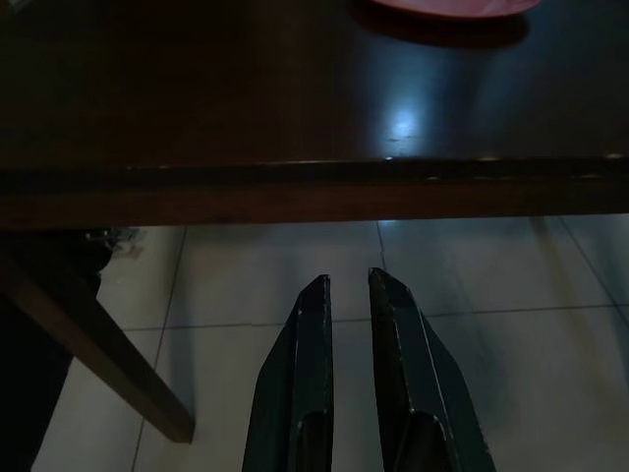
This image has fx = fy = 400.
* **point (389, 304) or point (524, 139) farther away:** point (524, 139)
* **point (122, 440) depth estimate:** 812 mm
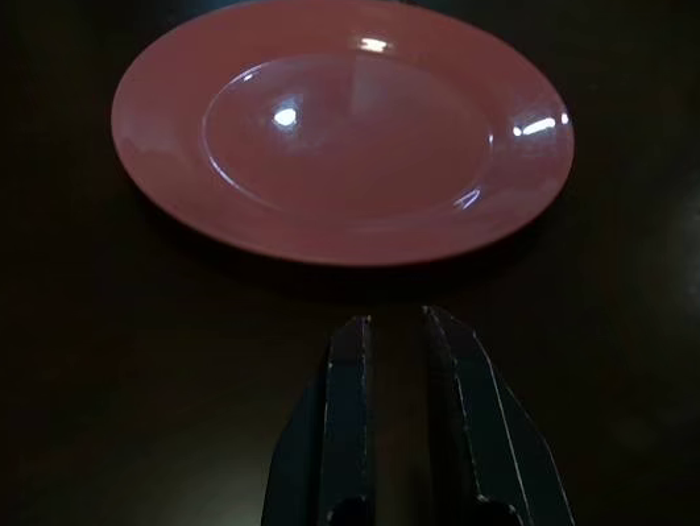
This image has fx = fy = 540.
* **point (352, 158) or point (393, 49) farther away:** point (393, 49)
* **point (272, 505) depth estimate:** 67 mm
